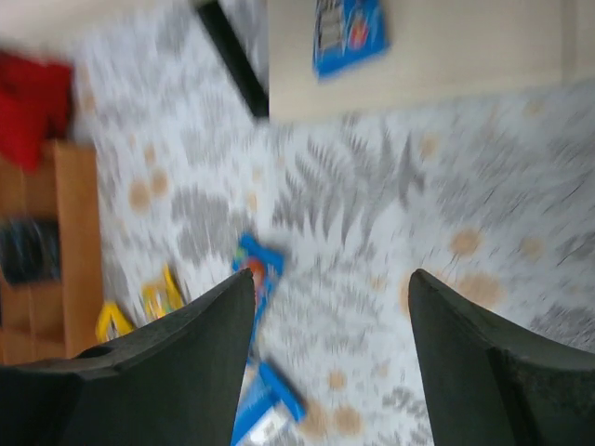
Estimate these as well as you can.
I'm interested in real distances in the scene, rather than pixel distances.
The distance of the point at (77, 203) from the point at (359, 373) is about forty-one centimetres.
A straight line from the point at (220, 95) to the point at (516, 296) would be thirty-four centimetres long.
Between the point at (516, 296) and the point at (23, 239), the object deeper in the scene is the point at (23, 239).
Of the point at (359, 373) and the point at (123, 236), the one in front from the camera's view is the point at (359, 373).
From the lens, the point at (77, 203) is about fifty-three centimetres away.
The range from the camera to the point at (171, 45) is forty-six centimetres.
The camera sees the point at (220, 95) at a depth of forty-three centimetres.
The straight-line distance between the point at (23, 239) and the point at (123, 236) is thirteen centimetres.
